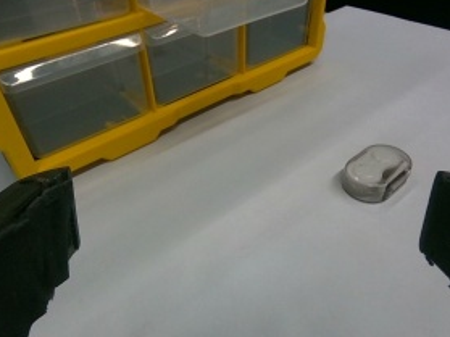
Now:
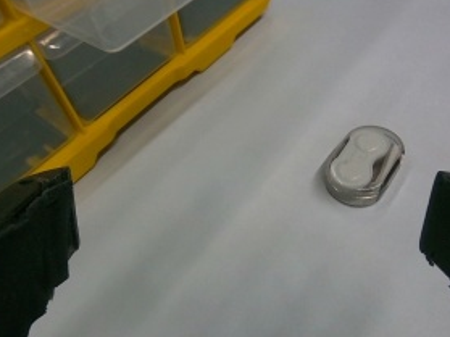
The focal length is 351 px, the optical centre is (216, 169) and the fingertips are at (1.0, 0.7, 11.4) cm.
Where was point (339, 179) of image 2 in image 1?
[353, 176]
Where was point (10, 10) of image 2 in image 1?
[135, 5]
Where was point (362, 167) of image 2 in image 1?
[374, 171]
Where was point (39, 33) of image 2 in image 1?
[149, 25]
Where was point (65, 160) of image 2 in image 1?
[134, 128]
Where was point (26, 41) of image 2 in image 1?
[138, 28]
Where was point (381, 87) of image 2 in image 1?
[403, 125]
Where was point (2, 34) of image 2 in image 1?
[124, 19]
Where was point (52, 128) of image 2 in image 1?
[130, 104]
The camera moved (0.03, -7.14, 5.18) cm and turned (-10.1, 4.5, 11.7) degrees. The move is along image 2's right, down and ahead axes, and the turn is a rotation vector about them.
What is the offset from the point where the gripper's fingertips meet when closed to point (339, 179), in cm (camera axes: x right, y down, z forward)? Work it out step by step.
Same point in image 1: (353, 176)
Lens distortion: small
Without the rotation = (353, 176) rotated by (10.1, -4.5, -11.7) degrees = (317, 90)
Disparity in y = 90 - 179 = -89 px
Pixels from centre = 90 - 169 = -79 px
Depth = (focal length * move down - pixels from centre * move ahead) / disparity = (351 * (-7.14) - (-79) * 5.18) / (-89) = (-2506.14 - (-409.22)) / (-89) = -2096.92 / (-89) = 23.6 cm
Right of the camera = (x - centre x) * depth / focal length = (339 - 216) * 23.6 / 351 = 8.3 cm
Down from the camera = (y - centre y) * depth / focal length = (179 - 169) * 23.6 / 351 = 0.7 cm
From the fingertips = (right, down, depth) - fingertips = (8.3, 0.7, 23.6) - (1.0, 0.7, 11.4) = (7.3, 0.0, 12.2) cm
Between the fingers? no
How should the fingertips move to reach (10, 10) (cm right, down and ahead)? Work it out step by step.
Same point in image 1: (135, 5)
Lens distortion: small
Without the rotation = (135, 5) rotated by (10.1, -4.5, -11.7) degrees = (52, -57)
Disparity in y = -57 - 10 = -67 px
Pixels from centre = -57 - 169 = -226 px
Depth = (focal length * move down - pixels from centre * move ahead) / disparity = (351 * (-7.14) - (-226) * 5.18) / (-67) = (-2506.14 - (-1170.68)) / (-67) = -1335.46 / (-67) = 19.9 cm
Right of the camera ≈ -11.8 cm
Down from the camera ≈ -9.2 cm
From the fingertips = (right, down, depth) - fingertips = (-11.8, -9.2, 19.9) - (1.0, 0.7, 11.4) = (-12.8, -9.9, 8.5) cm
Between the fingers? no
